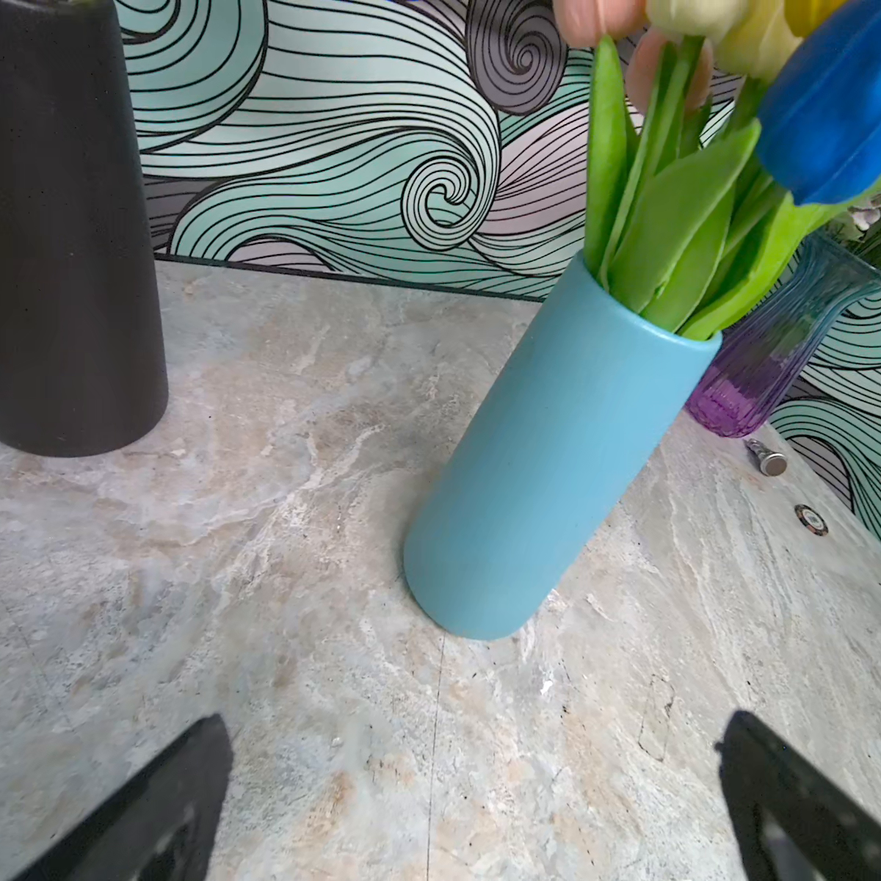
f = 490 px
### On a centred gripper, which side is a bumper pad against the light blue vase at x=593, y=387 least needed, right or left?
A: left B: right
A

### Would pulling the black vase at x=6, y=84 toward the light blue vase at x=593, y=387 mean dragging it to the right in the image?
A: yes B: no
A

